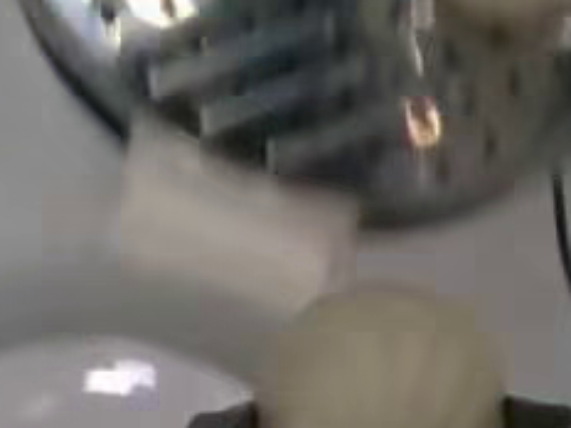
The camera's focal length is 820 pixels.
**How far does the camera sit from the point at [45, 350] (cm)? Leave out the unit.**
46.2

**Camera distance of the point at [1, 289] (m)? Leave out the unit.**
0.482

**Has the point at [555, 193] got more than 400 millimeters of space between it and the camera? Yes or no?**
yes

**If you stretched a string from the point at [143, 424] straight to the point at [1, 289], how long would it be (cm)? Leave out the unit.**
11.2

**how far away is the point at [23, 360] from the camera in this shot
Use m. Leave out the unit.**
0.458

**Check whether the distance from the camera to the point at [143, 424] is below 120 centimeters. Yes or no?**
yes

